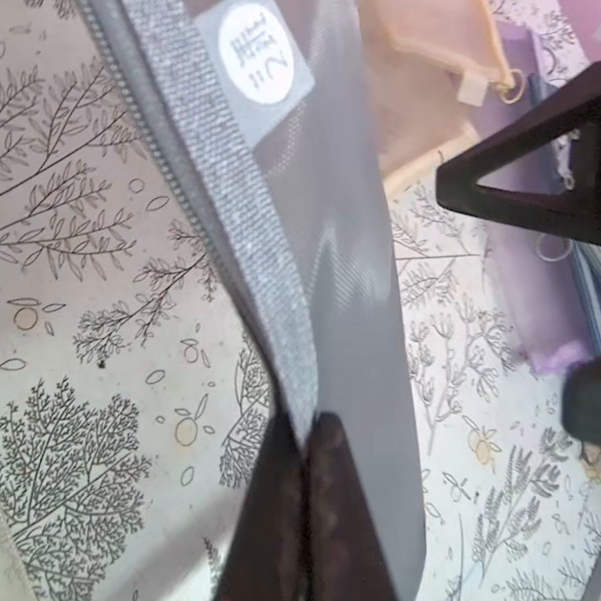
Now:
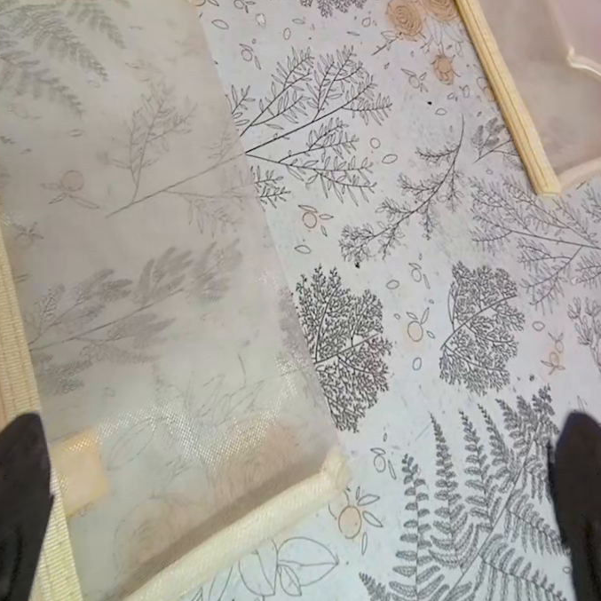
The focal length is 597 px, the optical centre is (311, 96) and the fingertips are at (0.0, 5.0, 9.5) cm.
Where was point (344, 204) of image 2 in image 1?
[85, 282]
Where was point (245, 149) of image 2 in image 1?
out of view
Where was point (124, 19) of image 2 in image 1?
out of view
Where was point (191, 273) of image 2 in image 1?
out of view
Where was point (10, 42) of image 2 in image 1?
out of view
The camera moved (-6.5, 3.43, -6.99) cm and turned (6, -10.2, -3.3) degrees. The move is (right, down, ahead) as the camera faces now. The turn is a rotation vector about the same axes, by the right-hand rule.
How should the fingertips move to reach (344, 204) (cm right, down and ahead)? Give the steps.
Same point in image 1: (85, 282)
Lens distortion: small
With the camera's turn undone = (85, 282) rotated by (-6, 10.2, 3.3) degrees = (182, 331)
Disparity in x = 182 - 344 = -162 px
Pixels from centre = 182 - 311 = -129 px
Depth = (focal length * move right - pixels from centre * move ahead) / disparity = (597 * (-6.5) - (-129) * (-6.99)) / (-162) = (-3880.5 - 901.71) / (-162) = -4782.21 / (-162) = 29.5 cm
Right of the camera ≈ 1.6 cm
Down from the camera ≈ 5.0 cm
Offset = (right, down, depth) - fingertips = (1.6, 5.0, 29.5) - (0.0, 5.0, 9.5) = (1.6, 0.0, 20.0) cm
Between the fingers? no
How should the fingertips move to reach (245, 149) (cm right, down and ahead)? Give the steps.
Same point in image 1: out of view, so can't triangulate
Depth ≈ 28.0 cm
Right of the camera ≈ -3.1 cm
Down from the camera ≈ 2.3 cm
Offset = (right, down, depth) - fingertips = (-3.1, 2.3, 28.0) - (0.0, 5.0, 9.5) = (-3.1, -2.7, 18.5) cm
Between the fingers? no
